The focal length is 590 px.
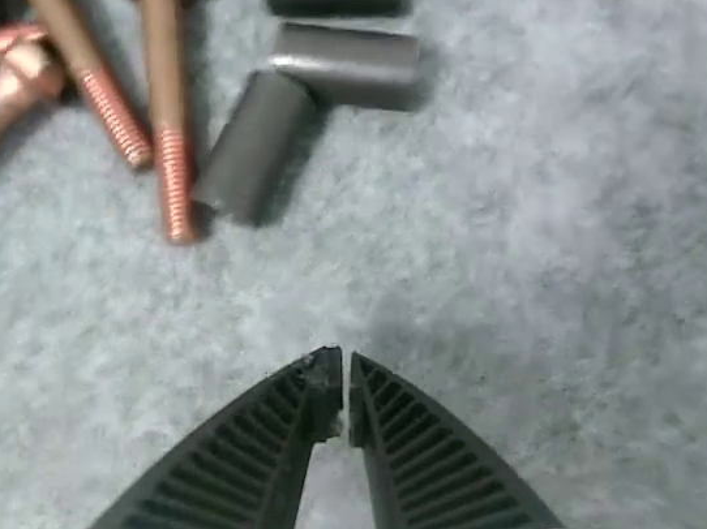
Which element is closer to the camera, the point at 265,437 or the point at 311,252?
the point at 265,437

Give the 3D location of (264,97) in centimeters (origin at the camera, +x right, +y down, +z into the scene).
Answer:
(-2.1, -3.9, 14.0)

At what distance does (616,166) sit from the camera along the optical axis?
0.146m

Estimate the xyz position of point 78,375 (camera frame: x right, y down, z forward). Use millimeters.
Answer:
(-67, 28, 149)

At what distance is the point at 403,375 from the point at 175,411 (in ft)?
0.184

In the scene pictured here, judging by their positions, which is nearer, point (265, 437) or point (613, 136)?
point (265, 437)

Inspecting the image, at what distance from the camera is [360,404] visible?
0.118 metres

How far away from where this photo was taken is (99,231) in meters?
0.154

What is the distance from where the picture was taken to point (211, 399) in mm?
145

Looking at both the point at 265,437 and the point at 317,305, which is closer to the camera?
the point at 265,437

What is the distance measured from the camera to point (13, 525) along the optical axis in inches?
5.69

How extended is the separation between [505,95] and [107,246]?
109 millimetres

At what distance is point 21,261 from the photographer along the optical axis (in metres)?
0.155

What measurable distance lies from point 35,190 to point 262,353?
0.240ft

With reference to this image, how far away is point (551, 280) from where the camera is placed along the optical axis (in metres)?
0.143

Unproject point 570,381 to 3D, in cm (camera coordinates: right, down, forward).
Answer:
(5.2, 2.8, 13.9)

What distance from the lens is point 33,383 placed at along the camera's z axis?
0.150 metres

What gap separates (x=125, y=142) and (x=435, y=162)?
77 millimetres

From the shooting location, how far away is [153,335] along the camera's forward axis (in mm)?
149

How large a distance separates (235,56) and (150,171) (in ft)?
0.123

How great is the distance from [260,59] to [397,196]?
0.052 m
